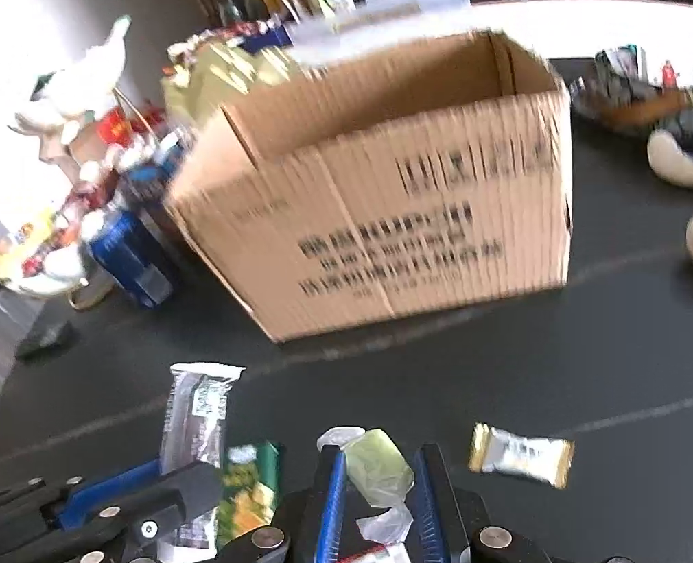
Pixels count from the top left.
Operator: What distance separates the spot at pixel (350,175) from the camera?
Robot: ~21.6 centimetres
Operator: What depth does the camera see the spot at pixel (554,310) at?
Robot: ~26.8 centimetres
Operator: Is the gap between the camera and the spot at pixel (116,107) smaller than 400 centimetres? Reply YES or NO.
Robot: YES
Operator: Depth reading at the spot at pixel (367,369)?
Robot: ~29.1 centimetres
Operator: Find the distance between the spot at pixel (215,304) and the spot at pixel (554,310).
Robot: ~30.3 centimetres
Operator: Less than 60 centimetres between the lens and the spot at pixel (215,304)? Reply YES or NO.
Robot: YES
